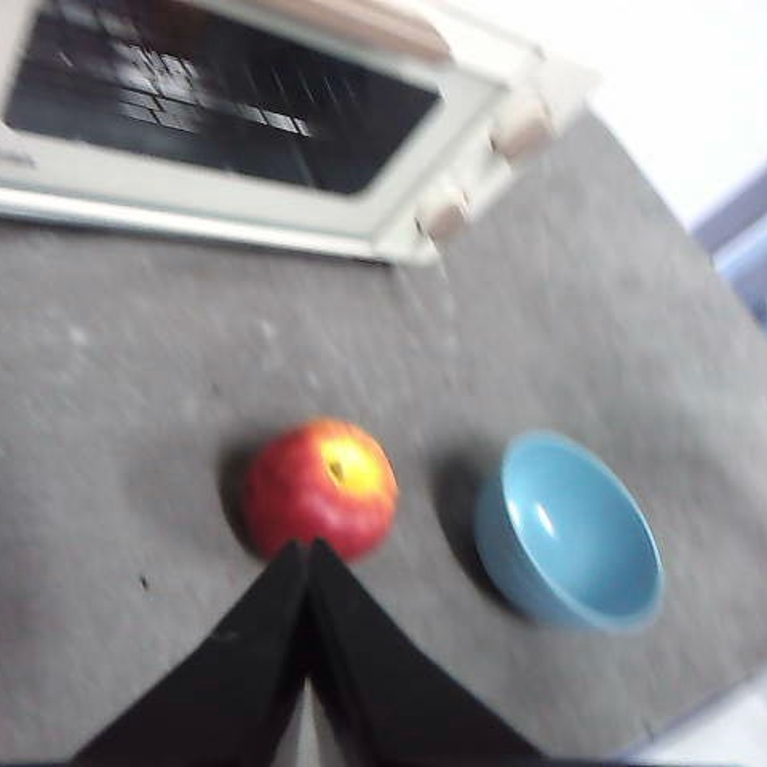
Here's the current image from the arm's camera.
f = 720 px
How far would the fingers have to move in a straight line to touch the apple located at [323, 484]?
(1) 11.0cm
(2) 21.1cm
Answer: 2
